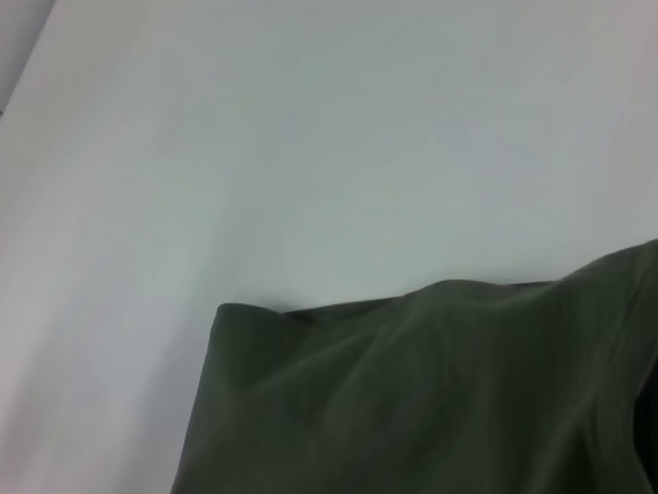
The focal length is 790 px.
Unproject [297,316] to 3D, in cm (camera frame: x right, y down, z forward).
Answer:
(-1.7, 3.7, 42.3)

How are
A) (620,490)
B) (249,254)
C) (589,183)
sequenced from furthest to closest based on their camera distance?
(249,254), (589,183), (620,490)

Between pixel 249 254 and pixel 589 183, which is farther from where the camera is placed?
pixel 249 254

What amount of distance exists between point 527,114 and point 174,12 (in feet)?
1.217

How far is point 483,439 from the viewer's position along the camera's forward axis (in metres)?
0.321

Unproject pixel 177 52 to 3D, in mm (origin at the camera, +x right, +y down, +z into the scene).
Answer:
(-120, -154, 624)

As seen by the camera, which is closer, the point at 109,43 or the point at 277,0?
the point at 277,0

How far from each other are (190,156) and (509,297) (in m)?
0.293

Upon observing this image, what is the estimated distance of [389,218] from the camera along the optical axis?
1.351 ft

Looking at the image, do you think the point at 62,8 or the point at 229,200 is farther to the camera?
the point at 62,8

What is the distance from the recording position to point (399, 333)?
372 mm

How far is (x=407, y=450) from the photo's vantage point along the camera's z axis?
343 millimetres

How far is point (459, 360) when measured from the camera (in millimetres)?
341

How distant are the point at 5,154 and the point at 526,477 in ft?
2.096

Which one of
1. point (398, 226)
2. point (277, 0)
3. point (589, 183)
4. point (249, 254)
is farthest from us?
point (277, 0)

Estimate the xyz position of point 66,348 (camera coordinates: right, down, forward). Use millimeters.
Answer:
(-193, 74, 580)

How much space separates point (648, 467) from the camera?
28.1 centimetres

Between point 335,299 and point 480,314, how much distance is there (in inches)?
3.74

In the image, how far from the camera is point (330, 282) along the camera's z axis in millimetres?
420

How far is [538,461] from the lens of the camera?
0.985 feet

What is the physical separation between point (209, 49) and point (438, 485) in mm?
386

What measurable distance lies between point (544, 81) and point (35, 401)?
0.421 meters

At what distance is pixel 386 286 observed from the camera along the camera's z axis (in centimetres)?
39.6
